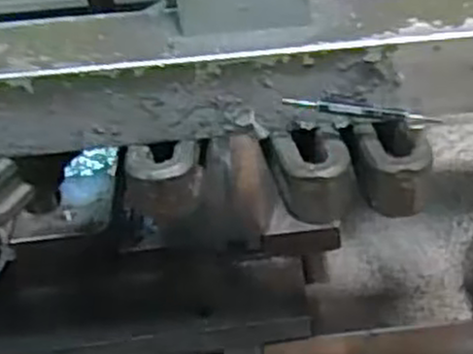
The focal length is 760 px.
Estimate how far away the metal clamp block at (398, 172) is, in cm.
33.3
